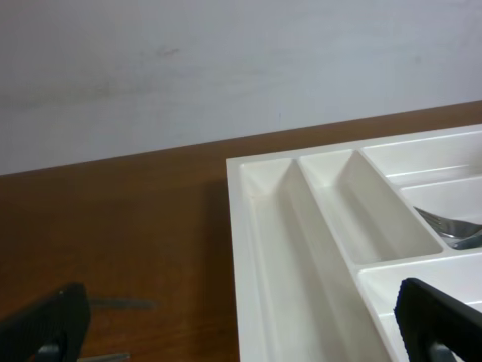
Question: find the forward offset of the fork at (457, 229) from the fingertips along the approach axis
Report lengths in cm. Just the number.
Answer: 21.2

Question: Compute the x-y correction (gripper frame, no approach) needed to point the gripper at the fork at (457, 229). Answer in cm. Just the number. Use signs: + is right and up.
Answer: [+22.2, -12.2]

